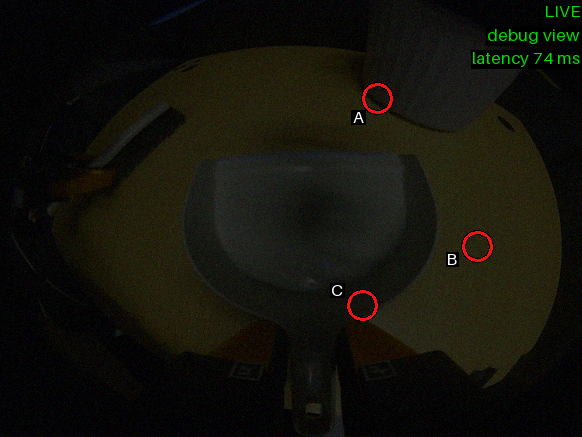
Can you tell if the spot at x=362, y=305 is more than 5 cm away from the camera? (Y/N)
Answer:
Y.
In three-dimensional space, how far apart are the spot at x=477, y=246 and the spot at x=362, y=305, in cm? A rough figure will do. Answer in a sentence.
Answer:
Taking depth into account, the spot at x=477, y=246 and the spot at x=362, y=305 are 15 cm apart.
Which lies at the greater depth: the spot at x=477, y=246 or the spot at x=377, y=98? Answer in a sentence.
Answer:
Comparing the spot at x=477, y=246 with the spot at x=377, y=98, the object at greater depth is the spot at x=377, y=98.
